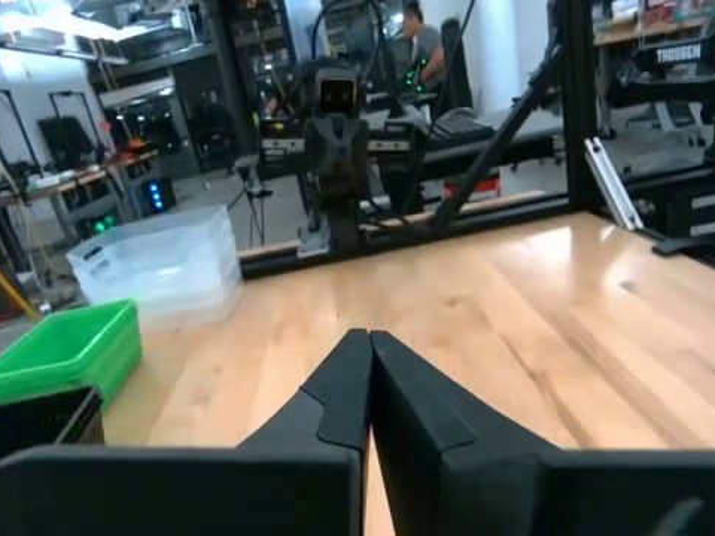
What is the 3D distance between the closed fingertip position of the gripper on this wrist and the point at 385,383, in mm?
26

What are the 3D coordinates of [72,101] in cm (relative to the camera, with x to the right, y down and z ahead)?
(-261.7, -152.3, 422.6)

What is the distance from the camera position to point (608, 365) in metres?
0.388

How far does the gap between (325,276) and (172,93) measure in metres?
4.414

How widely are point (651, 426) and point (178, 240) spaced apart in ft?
2.035

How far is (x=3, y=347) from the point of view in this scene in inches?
119.89

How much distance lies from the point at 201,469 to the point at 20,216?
487.3 cm

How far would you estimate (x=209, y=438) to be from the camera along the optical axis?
0.392 meters

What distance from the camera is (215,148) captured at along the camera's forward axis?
4.583m

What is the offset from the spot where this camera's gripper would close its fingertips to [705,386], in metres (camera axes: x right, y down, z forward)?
(0.237, 0.062, 0.237)

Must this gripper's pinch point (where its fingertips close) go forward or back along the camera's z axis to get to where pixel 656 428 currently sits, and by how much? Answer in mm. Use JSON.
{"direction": "forward", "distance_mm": 209}

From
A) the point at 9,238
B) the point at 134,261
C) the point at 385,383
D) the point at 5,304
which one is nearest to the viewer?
the point at 385,383

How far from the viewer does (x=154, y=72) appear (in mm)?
4360

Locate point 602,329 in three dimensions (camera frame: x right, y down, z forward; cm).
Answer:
(21.4, 5.4, 43.7)

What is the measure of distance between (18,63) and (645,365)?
16.916ft

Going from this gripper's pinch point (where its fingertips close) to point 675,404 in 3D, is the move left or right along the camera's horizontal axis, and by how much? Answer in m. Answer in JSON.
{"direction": "right", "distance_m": 0.210}

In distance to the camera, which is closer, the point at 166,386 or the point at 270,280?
the point at 166,386

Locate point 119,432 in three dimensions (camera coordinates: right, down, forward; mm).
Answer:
(-218, 151, 425)

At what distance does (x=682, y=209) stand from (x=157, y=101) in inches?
181.19

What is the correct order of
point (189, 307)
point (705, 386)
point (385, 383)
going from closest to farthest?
point (385, 383) < point (705, 386) < point (189, 307)

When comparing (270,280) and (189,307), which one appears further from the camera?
(270,280)

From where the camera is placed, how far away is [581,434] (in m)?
0.324

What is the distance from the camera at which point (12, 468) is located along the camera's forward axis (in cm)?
3.3

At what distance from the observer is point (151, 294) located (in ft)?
1.985

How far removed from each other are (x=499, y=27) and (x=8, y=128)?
409.5 cm

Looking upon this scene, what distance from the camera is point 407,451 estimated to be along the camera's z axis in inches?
2.88
